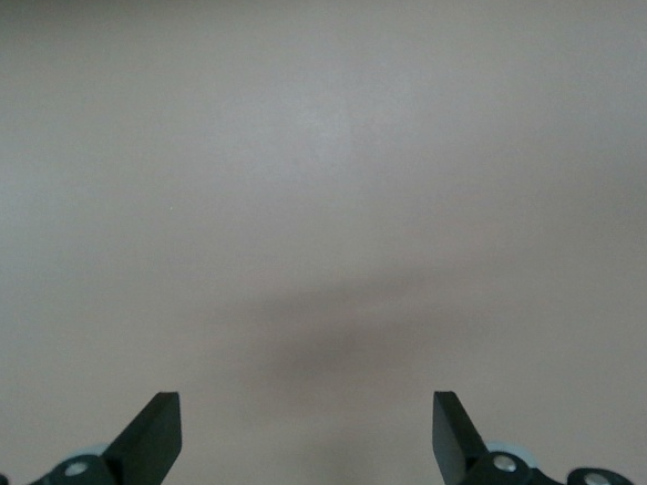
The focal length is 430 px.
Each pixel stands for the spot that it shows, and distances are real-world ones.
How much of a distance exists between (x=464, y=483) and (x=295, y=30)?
22.01 inches

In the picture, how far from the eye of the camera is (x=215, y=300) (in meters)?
0.602

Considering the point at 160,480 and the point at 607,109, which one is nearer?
the point at 160,480

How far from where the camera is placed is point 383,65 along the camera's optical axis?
54.6 centimetres

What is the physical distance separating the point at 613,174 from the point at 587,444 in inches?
15.17

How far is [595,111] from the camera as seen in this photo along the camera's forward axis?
1.780ft

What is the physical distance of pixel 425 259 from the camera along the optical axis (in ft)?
1.917

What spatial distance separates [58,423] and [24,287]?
0.667 ft

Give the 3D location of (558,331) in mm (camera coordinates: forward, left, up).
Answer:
(589, -329, -125)

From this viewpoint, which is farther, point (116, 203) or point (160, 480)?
point (116, 203)

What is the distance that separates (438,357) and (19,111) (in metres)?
0.660

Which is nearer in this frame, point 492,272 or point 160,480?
point 160,480

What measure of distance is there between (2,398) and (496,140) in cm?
78.0

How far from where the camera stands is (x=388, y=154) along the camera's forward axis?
563mm

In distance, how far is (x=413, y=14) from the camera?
535 millimetres

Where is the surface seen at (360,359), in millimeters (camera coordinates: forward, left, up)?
(607, -53, -165)

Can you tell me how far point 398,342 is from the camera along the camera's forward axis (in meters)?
0.602

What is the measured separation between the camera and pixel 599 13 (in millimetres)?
525

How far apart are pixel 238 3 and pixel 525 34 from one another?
0.369 metres

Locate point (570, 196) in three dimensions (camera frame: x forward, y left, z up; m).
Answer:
(0.560, -0.329, 0.061)

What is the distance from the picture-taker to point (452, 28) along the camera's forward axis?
1.755ft
